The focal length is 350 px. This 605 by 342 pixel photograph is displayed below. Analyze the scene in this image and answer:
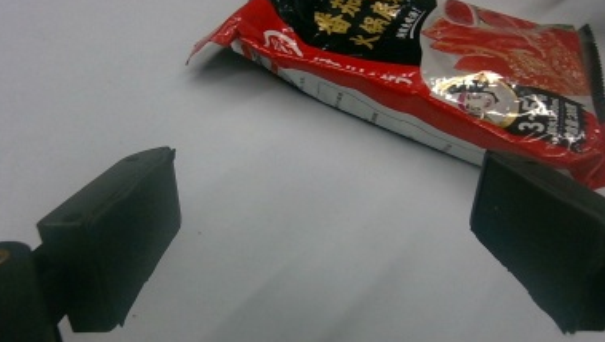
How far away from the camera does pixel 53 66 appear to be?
198 mm

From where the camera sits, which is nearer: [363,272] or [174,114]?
[363,272]

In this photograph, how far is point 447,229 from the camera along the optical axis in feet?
0.516

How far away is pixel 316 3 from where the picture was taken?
227 mm

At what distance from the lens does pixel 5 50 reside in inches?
7.94

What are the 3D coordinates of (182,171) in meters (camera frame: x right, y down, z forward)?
(-0.056, 0.000, 0.163)

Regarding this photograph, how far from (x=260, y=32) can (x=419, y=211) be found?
133mm

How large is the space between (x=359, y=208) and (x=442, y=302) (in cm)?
5.2

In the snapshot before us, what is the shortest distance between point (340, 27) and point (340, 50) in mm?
24

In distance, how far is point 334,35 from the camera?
209 millimetres

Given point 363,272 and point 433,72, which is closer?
point 363,272

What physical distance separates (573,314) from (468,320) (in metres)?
0.074

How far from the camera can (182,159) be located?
16.7 centimetres

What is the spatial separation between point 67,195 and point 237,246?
77mm

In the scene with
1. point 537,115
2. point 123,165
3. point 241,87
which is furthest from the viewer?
point 241,87

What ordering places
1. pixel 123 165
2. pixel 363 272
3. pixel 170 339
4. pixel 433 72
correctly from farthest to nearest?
1. pixel 433 72
2. pixel 363 272
3. pixel 170 339
4. pixel 123 165

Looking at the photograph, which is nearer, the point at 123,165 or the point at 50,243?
the point at 50,243

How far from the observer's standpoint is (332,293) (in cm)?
13.3

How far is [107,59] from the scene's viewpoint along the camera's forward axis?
0.676 ft

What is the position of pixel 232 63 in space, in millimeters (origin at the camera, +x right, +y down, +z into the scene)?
(-44, -67, 218)

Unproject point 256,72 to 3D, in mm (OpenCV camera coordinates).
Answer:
(-28, -60, 214)

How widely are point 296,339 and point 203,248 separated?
51 millimetres

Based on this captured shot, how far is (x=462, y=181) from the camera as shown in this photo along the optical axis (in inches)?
6.97
